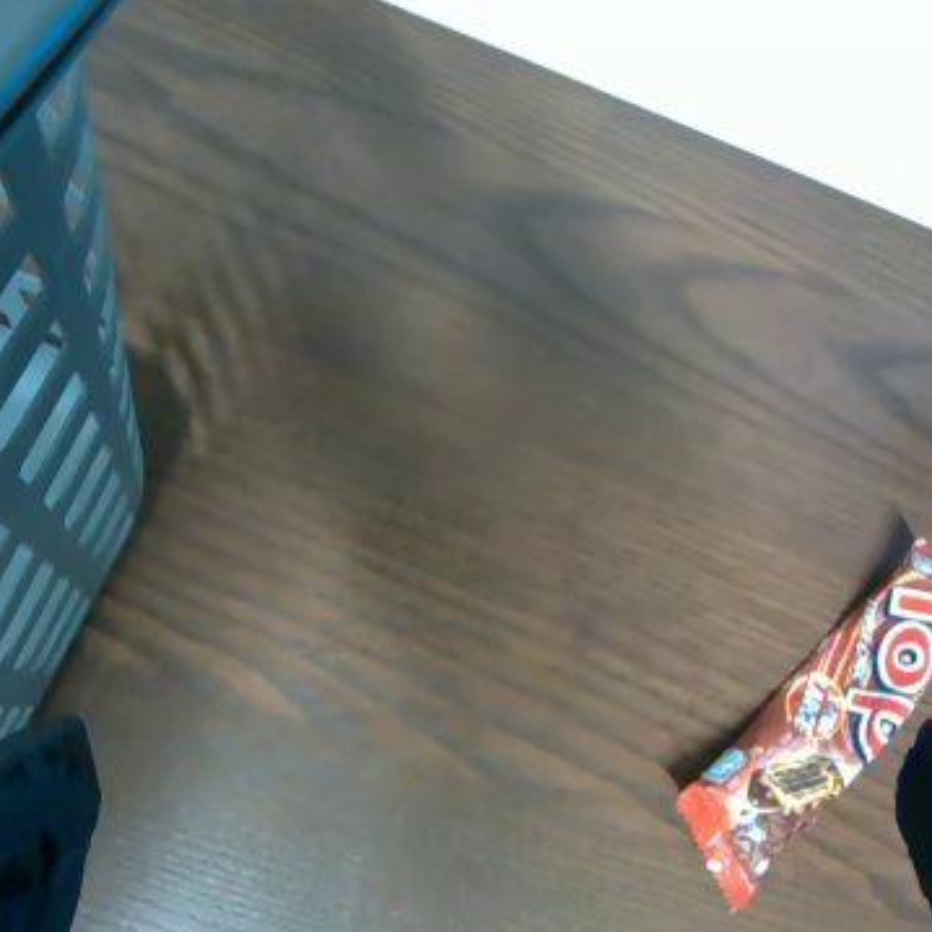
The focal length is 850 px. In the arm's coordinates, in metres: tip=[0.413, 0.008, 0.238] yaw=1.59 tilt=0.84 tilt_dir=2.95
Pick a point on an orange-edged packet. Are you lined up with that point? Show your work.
Orange-edged packet: pixel (829, 723)
Going straight down, the gripper lands at: (343, 776)
Offset right in the picture ≈ 0.195 m
Offset up in the picture ≈ 0.021 m
Picture right, in the arm's axes = (cos(yaw), sin(yaw)) = (cos(1.59), sin(1.59)) = (-0.019, 1.000)
Picture up, in the arm's axes = (-sin(yaw), cos(yaw)) = (-1.000, -0.019)
Move = offset right * picture right + offset up * picture up = 0.195 * (-0.019, 1.000) + 0.021 * (-1.000, -0.019) = (-0.025, 0.195) m
New position = tip + move = (0.413, 0.008) + (-0.025, 0.195) = (0.388, 0.203) m
Distance to move = sqrt((-0.025)^2 + 0.195^2) = 0.197 m
Lined up (within 0.02 m)? 0.197 >= 0.02, so no
